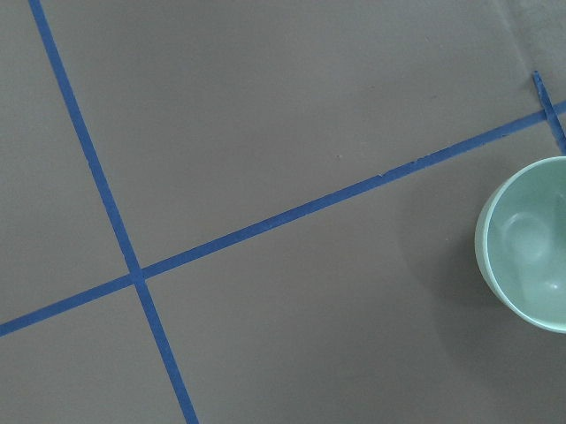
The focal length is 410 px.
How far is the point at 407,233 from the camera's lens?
366mm

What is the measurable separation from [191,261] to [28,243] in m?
0.144

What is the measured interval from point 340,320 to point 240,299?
9.0 cm

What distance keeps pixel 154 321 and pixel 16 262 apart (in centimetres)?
13.2

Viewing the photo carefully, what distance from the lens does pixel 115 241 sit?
363mm

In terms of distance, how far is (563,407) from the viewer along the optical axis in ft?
1.181

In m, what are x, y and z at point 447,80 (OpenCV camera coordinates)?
(0.149, -0.122, 0.374)

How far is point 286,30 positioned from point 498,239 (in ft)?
0.869

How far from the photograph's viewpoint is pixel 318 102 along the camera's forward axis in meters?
0.371

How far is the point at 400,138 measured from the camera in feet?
1.215

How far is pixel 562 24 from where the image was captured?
0.378 metres

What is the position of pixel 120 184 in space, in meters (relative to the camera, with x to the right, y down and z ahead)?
(-0.144, -0.027, 0.365)

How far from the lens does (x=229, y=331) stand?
36.0cm

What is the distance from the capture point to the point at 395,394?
0.359 metres

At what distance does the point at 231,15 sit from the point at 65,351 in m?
0.333

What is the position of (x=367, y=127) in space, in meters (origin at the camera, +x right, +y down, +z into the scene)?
(0.076, -0.078, 0.371)

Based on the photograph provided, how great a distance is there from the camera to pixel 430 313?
36.3 centimetres

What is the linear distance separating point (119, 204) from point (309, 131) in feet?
0.595
